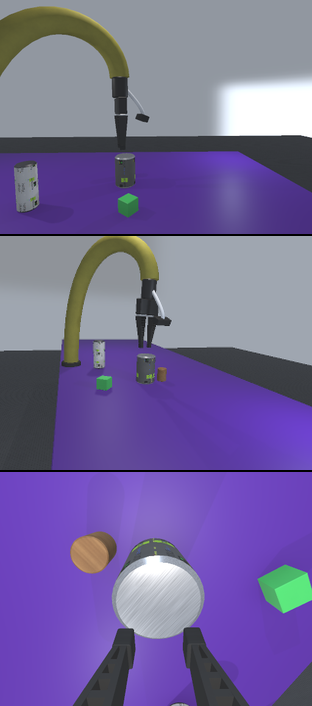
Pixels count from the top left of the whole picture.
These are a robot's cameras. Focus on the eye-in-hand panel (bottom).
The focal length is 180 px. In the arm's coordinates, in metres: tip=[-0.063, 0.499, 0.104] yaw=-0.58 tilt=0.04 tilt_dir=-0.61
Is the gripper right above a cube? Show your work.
Cube: at (286, 588)
Spot straight below the gripper: (157, 617)
Gap right in the image ≈ 0.159 m
Gap up in the image ≈ -0.008 m, after correcting for the viewing angle (in raw pixels, the point is above the landing spot)
Image right, in the arm's axes = (cos(yaw), sin(yaw)) = (cos(-0.58), sin(-0.58)) = (0.836, -0.548)
Image up, in the arm's axes = (-sin(yaw), cos(yaw)) = (0.548, 0.836)
Move = gap right × image right + gap up × image up = 0.159 × (0.836, -0.548) + (-0.008) × (0.548, 0.836) = (0.129, -0.094) m
New position = tip + move = (-0.063, 0.499) + (0.129, -0.094) = (0.066, 0.405) m
Distance to move = √(0.129² + (-0.094)²) = 0.160 m
Lined up (within 0.02 m)? 0.160 ≥ 0.02, so no
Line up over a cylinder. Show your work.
Cylinder: at (93, 552)
Spot straight below the gripper: (157, 617)
Gap right in the image ≈ -0.062 m
Gap up in the image ≈ 0.043 m
Image right, in the arm's axes = (cos(yaw), sin(yaw)) = (cos(-0.58), sin(-0.58)) = (0.836, -0.548)
Image up, in the arm's axes = (-sin(yaw), cos(yaw)) = (0.548, 0.836)
Move = gap right × image right + gap up × image up = -0.062 × (0.836, -0.548) + 0.043 × (0.548, 0.836) = (-0.028, 0.070) m
New position = tip + move = (-0.063, 0.499) + (-0.028, 0.070) = (-0.091, 0.569) m
Distance to move = √((-0.028)² + 0.070²) = 0.075 m
Lined up already (within 0.02 m)? 0.075 ≥ 0.02, so no
